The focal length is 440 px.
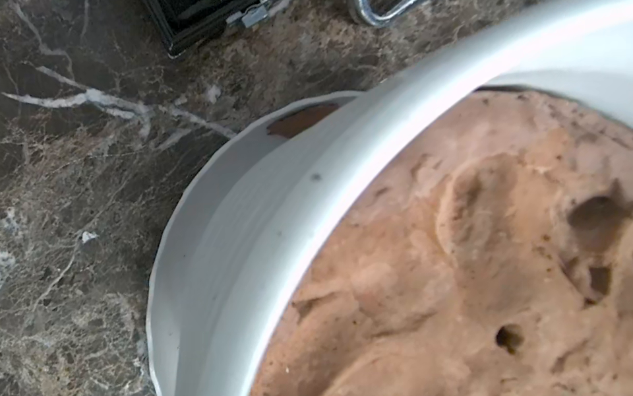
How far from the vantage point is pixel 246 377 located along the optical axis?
71 mm

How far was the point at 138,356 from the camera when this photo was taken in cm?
22.7

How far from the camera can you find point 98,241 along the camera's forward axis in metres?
0.220

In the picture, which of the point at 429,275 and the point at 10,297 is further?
the point at 10,297

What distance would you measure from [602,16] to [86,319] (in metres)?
0.231

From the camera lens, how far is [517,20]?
0.084 m

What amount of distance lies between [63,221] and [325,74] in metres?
0.164

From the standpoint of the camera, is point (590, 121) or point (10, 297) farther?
point (10, 297)

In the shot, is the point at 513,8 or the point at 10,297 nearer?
the point at 10,297

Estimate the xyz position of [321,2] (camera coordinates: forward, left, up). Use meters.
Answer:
(0.256, 0.000, 0.103)

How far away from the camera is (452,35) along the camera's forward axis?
0.280 metres

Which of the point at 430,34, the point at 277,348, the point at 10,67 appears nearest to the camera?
the point at 277,348

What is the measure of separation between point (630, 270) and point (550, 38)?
0.238 ft

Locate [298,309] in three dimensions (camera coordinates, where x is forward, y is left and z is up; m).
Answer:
(0.112, 0.006, -0.026)

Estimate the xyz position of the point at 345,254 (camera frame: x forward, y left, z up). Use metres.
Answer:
(0.114, -0.005, -0.013)

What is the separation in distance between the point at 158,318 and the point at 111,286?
0.031 m

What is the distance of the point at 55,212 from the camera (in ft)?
0.696

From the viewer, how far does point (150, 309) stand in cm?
22.5

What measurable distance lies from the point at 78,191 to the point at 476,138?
0.190 m

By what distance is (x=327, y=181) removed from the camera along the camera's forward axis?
0.072 metres

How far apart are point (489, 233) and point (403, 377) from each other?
0.040 meters

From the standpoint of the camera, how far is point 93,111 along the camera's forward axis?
218mm

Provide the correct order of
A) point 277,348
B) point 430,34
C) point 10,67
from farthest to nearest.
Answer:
point 430,34
point 10,67
point 277,348
